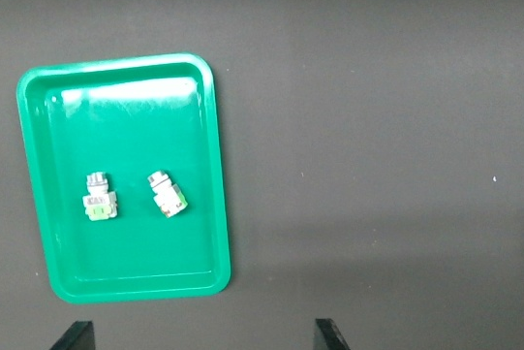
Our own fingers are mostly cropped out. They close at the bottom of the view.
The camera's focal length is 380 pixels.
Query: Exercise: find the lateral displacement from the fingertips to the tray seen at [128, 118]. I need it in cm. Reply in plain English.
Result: Should be 13.2 cm to the left.
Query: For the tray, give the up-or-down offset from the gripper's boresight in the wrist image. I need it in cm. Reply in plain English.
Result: 14.7 cm up relative to the gripper axis.
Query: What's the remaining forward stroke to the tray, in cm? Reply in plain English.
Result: Around 37.3 cm to go.
